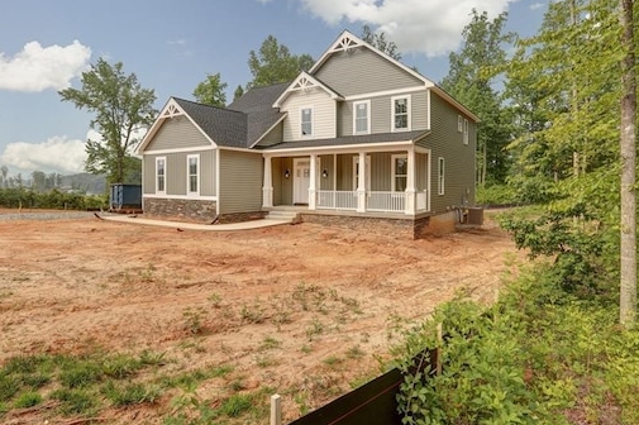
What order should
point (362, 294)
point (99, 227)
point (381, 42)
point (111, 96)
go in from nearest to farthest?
point (362, 294)
point (99, 227)
point (111, 96)
point (381, 42)

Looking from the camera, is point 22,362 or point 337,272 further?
point 337,272

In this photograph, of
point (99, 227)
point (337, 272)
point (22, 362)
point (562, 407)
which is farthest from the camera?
point (99, 227)

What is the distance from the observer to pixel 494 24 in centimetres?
3357

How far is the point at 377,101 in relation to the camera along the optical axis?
14.7 meters

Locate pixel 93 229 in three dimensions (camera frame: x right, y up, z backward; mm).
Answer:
(-9006, -634, -13257)

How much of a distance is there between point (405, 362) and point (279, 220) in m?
12.7

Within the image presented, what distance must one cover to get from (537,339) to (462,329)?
4.95 feet

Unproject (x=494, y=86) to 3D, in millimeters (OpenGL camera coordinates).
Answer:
(17003, 12353, -31774)

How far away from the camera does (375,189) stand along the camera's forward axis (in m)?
15.2

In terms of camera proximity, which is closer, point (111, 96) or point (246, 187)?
point (246, 187)

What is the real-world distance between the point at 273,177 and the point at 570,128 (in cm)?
1383

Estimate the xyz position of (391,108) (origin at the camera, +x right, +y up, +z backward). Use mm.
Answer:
(3160, 4624, -14359)

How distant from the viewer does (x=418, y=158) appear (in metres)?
14.7

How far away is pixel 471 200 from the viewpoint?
18.8m

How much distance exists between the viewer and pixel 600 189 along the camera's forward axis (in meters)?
4.33

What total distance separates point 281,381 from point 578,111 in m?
5.14

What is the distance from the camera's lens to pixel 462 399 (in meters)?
2.68

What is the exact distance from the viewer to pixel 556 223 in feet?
18.3

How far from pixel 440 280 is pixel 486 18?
37.2 m

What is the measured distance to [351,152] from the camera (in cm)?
1404

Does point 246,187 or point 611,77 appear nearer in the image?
point 611,77

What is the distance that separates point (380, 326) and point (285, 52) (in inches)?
1603
